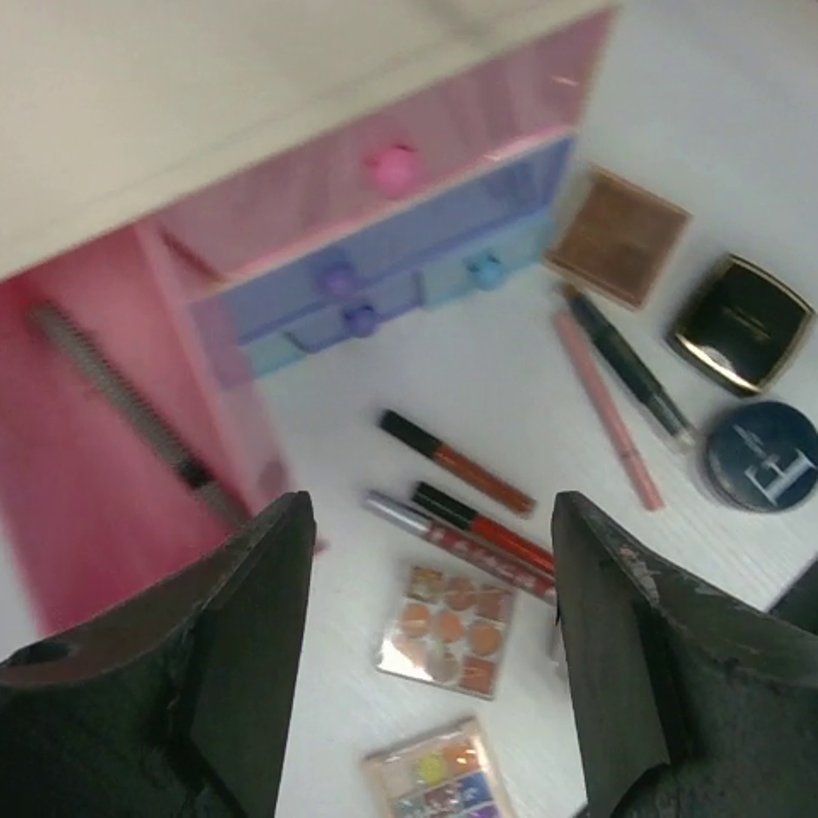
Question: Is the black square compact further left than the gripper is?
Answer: No

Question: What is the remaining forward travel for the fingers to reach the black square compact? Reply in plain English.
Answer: Looking down the gripper's axis, the fingertips are behind the black square compact by 9.0 inches.

